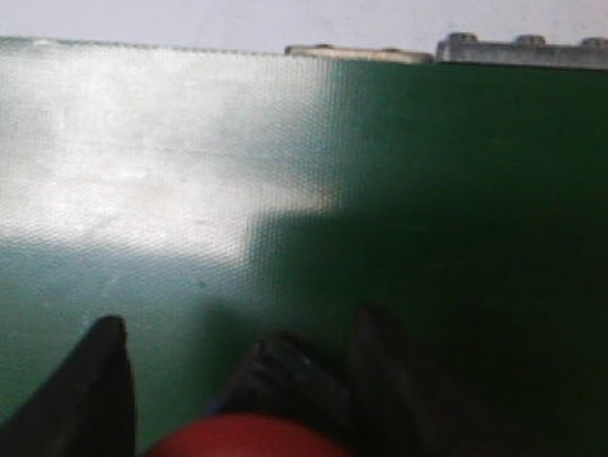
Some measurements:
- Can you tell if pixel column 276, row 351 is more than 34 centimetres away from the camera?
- No
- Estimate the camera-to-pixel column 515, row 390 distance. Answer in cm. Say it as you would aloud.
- Sixteen centimetres
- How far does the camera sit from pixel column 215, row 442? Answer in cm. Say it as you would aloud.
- Ten centimetres
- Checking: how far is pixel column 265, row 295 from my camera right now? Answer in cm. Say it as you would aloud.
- Sixteen centimetres
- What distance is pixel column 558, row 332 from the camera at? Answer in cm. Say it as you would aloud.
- Sixteen centimetres
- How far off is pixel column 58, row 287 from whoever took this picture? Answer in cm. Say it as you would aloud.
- Sixteen centimetres
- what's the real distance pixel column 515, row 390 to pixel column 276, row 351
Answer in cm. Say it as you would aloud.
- Five centimetres
